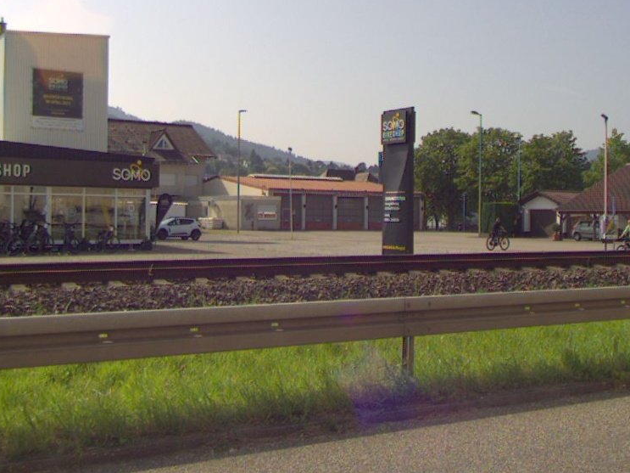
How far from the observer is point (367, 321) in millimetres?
6665

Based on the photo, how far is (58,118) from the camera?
198 feet

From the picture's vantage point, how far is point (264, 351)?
295 inches

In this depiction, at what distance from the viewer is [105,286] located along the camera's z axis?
10107 millimetres

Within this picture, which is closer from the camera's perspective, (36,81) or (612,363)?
(612,363)

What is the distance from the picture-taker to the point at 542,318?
306 inches

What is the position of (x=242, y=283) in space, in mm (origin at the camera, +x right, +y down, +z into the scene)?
(-976, 583, 11010)

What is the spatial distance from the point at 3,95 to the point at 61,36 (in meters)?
6.17

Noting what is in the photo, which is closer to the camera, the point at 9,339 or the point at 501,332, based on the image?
the point at 9,339

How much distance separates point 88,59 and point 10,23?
6.17 metres

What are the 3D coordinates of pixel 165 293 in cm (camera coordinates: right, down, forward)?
(-186, 67, 1022)

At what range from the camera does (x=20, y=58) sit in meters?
58.7

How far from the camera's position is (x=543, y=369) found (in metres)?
7.18

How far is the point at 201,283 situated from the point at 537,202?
6313 cm

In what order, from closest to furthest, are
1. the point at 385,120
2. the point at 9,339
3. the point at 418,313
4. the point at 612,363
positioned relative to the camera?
1. the point at 9,339
2. the point at 418,313
3. the point at 612,363
4. the point at 385,120

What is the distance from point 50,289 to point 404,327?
15.4 ft

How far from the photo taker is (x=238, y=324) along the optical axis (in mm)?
6079

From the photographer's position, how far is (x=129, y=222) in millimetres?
36729

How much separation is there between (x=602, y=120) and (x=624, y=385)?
34488 mm

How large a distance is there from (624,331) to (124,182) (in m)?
30.1

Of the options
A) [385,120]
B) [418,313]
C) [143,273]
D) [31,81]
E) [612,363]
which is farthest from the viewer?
[31,81]

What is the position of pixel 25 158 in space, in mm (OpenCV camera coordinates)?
(-12074, -3120, 33881)
